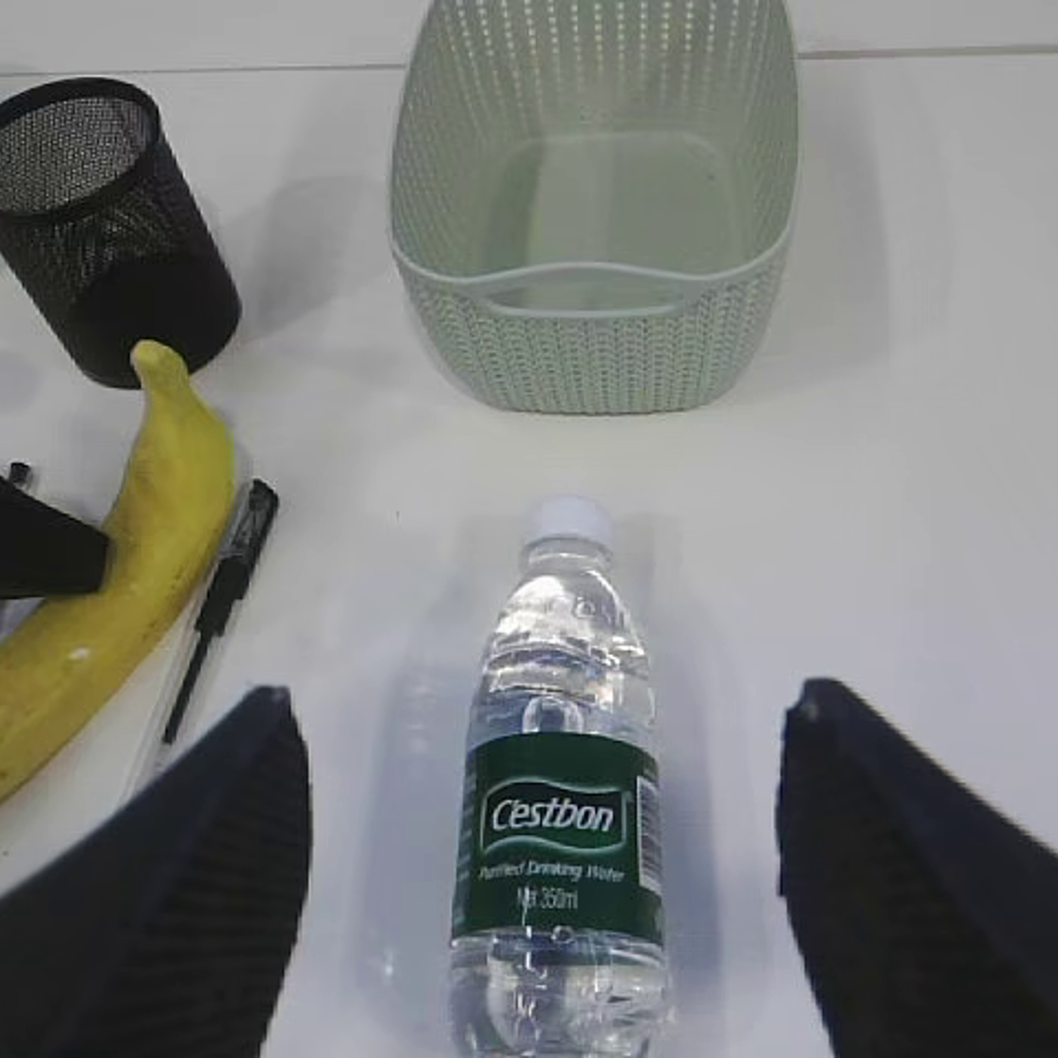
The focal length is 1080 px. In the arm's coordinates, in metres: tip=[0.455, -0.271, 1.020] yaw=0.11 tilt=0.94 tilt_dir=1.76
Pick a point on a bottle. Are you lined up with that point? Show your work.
Bottle: pixel (558, 970)
Where the gripper would land if it went straight down: (604, 929)
Offset right in the picture ≈ -0.012 m
Offset up in the picture ≈ -0.009 m
Picture right, in the arm's axes = (cos(yaw), sin(yaw)) = (cos(0.11), sin(0.11)) = (0.994, 0.110)
Picture up, in the arm's axes = (-sin(yaw), cos(yaw)) = (-0.110, 0.994)
Move = offset right × picture right + offset up × picture up = -0.012 × (0.994, 0.110) + (-0.009) × (-0.110, 0.994) = (-0.011, -0.010) m
Goal = tip + move = (0.455, -0.271) + (-0.011, -0.010) = (0.444, -0.281) m
Distance to move = √((-0.011)² + (-0.010)²) = 0.015 m
Lined up (within 0.02 m)? 0.015 < 0.02, so yes
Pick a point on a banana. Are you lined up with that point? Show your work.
Banana: pixel (45, 682)
Where the gripper would land if it went straight down: (604, 929)
Offset right in the picture ≈ -0.189 m
Offset up in the picture ≈ 0.090 m
Picture right, in the arm's axes = (cos(yaw), sin(yaw)) = (cos(0.11), sin(0.11)) = (0.994, 0.110)
Picture up, in the arm's axes = (-sin(yaw), cos(yaw)) = (-0.110, 0.994)
Move = offset right × picture right + offset up × picture up = -0.189 × (0.994, 0.110) + 0.090 × (-0.110, 0.994) = (-0.198, 0.069) m
Goal = tip + move = (0.455, -0.271) + (-0.198, 0.069) = (0.257, -0.202) m
Distance to move = √((-0.198)² + 0.069²) = 0.210 m
Lined up (within 0.02 m)? 0.210 ≥ 0.02, so no
